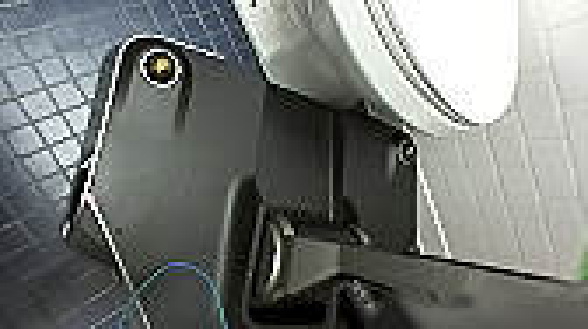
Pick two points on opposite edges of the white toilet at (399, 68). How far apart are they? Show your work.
Actual size ≈ 55.4 cm
Endpoints: (264, 68), (516, 68)
Size in pixels = 516 - 264 = 252 px
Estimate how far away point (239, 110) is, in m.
0.513
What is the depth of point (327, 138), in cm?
65.2
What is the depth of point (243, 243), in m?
0.455
